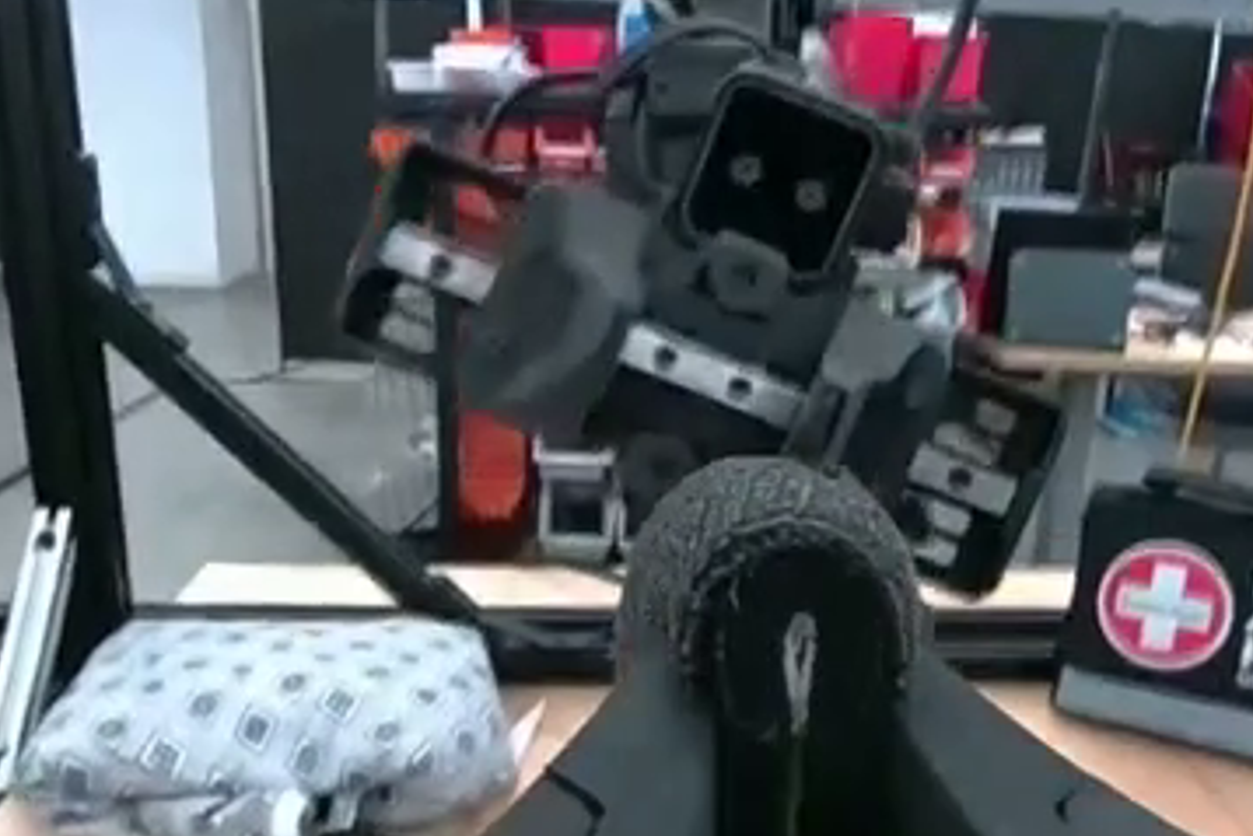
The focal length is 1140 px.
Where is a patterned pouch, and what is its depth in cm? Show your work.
Position in the image: (239, 739)
Edge pixels: (29, 743), (523, 743)
Size in pixels = 523 - 29 = 494 px
Actual size ≈ 21.8 cm
Depth = focal length × actual size / size in pixels = 1140 × 21.8 / 494 = 50.3 cm
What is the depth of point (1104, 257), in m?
2.102
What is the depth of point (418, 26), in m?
4.009
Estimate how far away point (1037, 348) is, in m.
2.149
